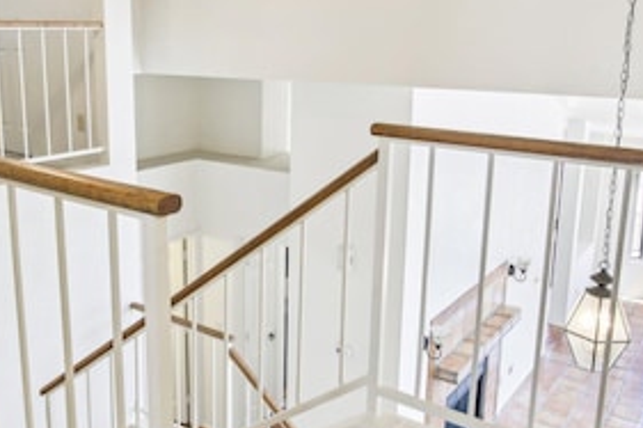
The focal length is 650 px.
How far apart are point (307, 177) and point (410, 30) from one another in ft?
6.34

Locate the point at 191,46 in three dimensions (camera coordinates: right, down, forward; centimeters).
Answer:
(-97, -123, 464)

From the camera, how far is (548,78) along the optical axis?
11.4 ft

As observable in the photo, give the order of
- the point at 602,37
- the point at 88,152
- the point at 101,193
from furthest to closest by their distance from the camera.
the point at 88,152, the point at 602,37, the point at 101,193

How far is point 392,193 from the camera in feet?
7.03

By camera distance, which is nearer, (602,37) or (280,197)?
(602,37)

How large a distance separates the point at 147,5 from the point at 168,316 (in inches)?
166

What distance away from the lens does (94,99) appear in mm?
4053

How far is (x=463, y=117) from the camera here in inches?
201

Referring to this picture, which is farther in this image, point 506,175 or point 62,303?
point 506,175

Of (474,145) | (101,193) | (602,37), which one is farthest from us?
(602,37)

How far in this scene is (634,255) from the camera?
10224 mm

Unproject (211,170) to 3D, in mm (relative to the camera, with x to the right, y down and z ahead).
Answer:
(-1086, -431, 6189)

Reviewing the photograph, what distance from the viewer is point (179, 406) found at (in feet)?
18.9

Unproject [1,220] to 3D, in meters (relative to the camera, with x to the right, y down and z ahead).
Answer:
(-1.84, 0.04, 3.53)

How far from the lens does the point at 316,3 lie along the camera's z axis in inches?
159

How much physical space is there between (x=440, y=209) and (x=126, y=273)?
2.48 meters

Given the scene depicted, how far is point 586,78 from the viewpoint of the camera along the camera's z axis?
3376mm

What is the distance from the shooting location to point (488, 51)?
11.8ft

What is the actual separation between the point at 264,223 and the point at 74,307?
2.37m

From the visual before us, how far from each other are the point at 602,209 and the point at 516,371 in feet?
10.1

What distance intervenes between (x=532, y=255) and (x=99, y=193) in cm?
687

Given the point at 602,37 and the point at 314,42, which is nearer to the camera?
the point at 602,37
